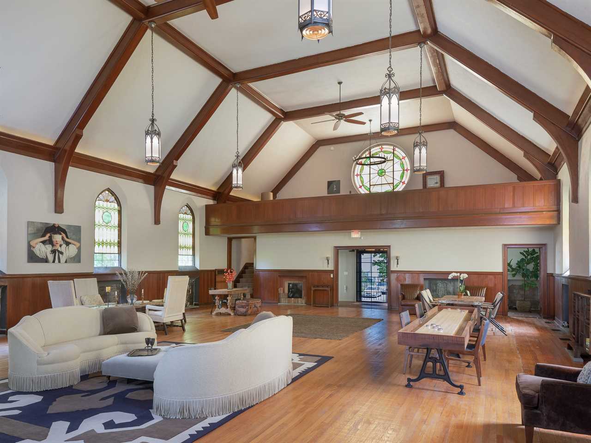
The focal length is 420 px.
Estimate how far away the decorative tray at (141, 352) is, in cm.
498.4
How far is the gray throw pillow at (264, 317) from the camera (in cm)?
532.0
